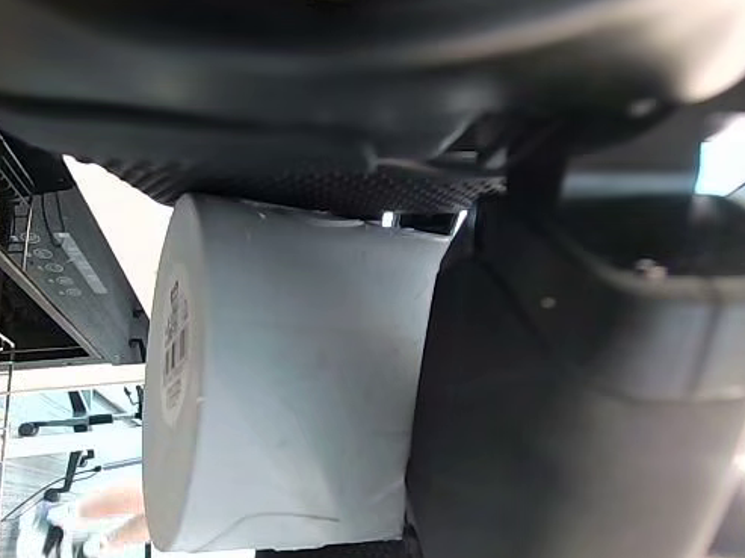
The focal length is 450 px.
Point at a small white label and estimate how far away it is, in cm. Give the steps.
Pixel: (177, 347)
Edge pixels: (174, 422), (179, 265)
Span in the image = √((179 - 174)² + (422 - 265)²) = 157 px
Real span ≈ 2.8 cm
Depth = focal length · real span / span in the image = 450 · 2.8 / 157 = 8.0 cm
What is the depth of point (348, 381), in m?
0.074
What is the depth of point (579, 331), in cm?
4.7
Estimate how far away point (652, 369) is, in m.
0.044
